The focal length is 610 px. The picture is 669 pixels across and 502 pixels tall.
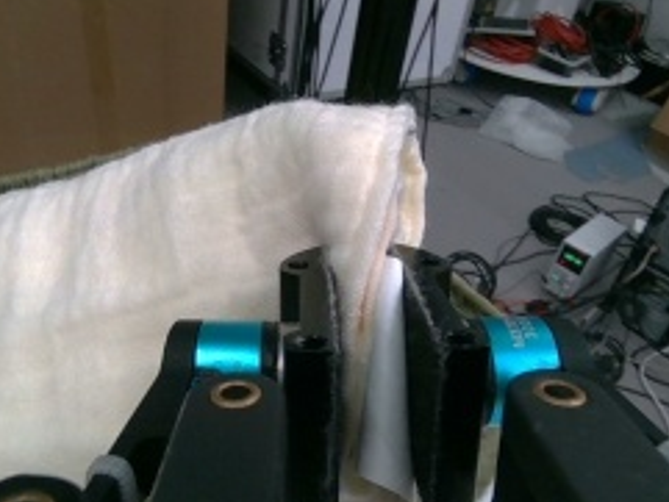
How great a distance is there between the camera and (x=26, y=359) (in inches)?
6.20

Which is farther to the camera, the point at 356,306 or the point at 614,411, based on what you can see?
the point at 356,306

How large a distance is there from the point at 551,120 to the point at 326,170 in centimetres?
243.5

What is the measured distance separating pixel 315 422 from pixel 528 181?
6.830ft

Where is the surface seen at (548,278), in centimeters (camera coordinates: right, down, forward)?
(53.1, 7.1, 154.0)

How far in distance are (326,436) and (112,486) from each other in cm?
3.0

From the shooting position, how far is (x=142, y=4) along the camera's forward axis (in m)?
1.54

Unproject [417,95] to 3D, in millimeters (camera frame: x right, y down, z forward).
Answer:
(308, -581, 2313)

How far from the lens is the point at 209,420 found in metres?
0.06

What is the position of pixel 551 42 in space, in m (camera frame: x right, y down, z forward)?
(0.855, -0.825, 2.485)

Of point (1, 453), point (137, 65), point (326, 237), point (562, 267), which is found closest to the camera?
point (326, 237)

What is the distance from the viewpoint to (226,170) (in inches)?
6.19

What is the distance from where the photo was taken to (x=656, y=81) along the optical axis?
8.719 ft

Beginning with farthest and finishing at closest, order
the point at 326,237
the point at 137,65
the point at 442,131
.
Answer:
the point at 442,131 > the point at 137,65 > the point at 326,237

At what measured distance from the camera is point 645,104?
270.7 centimetres

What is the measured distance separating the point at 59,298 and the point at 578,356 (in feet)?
0.44

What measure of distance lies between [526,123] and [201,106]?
1213 millimetres

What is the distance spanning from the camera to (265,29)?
1.99 m

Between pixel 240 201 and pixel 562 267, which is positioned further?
pixel 562 267

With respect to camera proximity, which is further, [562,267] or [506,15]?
[506,15]

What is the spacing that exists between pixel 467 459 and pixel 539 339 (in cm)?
1.9

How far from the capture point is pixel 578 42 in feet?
8.10

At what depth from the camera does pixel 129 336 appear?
6.22 inches
